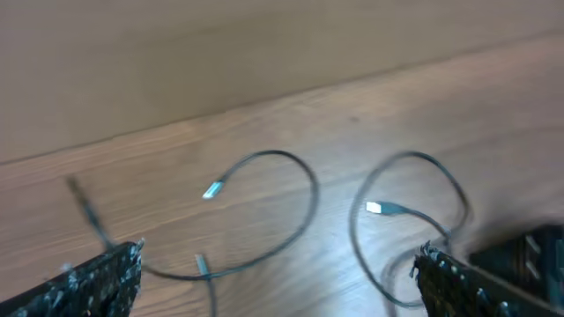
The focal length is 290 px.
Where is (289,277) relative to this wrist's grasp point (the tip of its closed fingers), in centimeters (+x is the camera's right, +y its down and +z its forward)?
(0.9, 12.4, 28.3)

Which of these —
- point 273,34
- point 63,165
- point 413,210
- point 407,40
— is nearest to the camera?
point 273,34

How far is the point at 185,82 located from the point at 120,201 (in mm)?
209

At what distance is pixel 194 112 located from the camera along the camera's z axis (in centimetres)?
47.8

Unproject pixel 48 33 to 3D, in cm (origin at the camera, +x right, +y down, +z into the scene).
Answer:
(-25.3, -13.5, 30.5)

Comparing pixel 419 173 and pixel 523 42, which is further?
pixel 523 42

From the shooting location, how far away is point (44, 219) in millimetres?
436

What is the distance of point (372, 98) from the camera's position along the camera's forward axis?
1.558 ft

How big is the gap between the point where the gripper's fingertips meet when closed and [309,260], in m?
0.31

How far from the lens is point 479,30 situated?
0.45 m

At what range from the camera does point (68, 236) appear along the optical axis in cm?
42.3

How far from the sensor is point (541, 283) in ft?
0.72

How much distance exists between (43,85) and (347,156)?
1.385ft

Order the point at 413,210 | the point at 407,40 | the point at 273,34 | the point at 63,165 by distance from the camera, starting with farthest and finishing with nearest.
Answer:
the point at 63,165
the point at 407,40
the point at 413,210
the point at 273,34

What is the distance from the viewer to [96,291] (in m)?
0.07

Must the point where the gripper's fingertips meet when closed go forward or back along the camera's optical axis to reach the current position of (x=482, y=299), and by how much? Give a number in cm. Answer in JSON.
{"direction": "back", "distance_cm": 2.9}

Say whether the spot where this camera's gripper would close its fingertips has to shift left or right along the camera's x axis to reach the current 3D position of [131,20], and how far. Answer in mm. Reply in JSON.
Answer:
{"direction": "left", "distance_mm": 166}

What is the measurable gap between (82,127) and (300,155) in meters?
0.35

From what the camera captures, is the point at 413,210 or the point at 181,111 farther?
the point at 181,111

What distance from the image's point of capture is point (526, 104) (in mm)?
449

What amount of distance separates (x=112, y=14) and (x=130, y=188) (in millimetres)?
253

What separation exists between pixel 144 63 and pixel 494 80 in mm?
540

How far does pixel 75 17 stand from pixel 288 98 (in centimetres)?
30.0

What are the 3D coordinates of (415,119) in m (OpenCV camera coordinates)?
(0.211, -0.063, 0.454)

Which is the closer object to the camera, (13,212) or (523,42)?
(13,212)

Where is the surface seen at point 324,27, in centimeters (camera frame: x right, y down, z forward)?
(5.6, -17.6, 38.1)

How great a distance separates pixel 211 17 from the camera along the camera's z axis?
331mm
